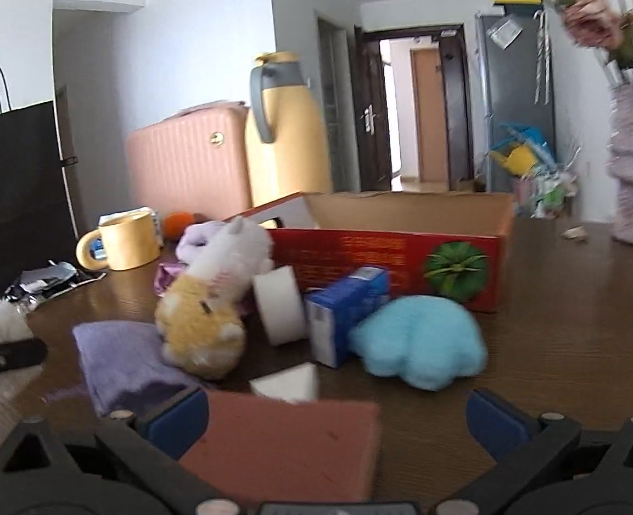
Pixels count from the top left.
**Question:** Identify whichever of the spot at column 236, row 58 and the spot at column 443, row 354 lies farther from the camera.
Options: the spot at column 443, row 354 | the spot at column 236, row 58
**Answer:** the spot at column 236, row 58

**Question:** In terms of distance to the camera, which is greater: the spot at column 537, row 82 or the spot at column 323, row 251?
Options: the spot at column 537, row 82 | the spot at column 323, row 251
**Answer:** the spot at column 537, row 82

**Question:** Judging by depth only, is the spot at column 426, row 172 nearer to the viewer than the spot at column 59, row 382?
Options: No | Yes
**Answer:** No

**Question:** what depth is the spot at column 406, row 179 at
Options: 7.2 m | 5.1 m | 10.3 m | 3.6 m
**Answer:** 5.1 m

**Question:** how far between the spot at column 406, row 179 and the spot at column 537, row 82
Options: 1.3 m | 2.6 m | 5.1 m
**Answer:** 2.6 m

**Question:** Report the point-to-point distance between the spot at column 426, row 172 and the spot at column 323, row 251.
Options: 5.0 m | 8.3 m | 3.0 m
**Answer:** 5.0 m

